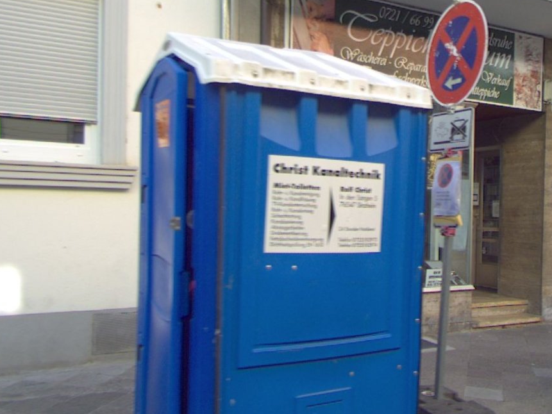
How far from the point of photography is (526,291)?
793 centimetres

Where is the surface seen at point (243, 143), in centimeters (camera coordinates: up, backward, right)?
(25, -265, -13)

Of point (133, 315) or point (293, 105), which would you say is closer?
point (293, 105)

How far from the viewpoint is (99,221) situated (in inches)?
218

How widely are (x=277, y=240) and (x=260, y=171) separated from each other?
0.29 metres

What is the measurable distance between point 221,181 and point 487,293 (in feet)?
20.6

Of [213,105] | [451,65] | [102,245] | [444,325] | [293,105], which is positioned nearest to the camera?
[213,105]

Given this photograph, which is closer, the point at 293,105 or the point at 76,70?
the point at 293,105

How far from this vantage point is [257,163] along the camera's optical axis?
8.69ft

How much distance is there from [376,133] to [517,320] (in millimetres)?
5439

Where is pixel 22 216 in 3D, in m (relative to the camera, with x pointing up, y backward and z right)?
(-0.07, -5.28, -2.04)

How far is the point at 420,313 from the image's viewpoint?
6.95m

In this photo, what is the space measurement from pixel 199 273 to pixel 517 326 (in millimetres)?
5666

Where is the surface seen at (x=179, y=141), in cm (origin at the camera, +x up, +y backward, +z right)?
(29, -297, -44)

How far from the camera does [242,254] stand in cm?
266

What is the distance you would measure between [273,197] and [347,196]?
0.38 meters

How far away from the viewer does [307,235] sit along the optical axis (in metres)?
2.77

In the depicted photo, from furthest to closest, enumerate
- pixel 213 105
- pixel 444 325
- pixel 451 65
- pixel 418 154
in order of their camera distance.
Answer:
pixel 444 325 > pixel 451 65 > pixel 418 154 > pixel 213 105

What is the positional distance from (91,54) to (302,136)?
3.50m

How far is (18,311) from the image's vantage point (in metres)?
5.26

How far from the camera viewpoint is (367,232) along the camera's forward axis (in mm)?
2936

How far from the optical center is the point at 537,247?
7826mm

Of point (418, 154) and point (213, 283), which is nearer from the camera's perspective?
point (213, 283)
